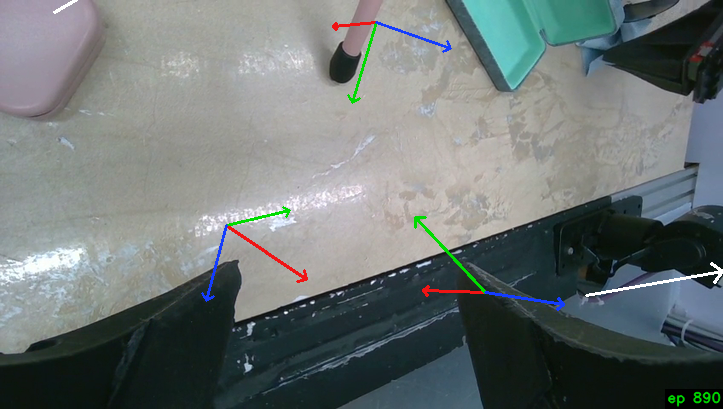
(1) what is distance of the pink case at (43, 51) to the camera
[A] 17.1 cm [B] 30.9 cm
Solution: A
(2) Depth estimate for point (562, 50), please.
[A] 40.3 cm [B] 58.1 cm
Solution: A
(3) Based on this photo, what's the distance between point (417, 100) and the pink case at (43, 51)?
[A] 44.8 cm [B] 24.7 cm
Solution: B
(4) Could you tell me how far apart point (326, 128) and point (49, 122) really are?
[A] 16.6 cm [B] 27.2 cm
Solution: A
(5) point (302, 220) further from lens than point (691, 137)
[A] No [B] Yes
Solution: A
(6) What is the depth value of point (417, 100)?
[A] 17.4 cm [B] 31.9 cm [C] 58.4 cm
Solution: B
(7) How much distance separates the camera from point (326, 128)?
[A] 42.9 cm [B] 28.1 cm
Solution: B
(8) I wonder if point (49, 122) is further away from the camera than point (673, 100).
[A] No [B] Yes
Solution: A
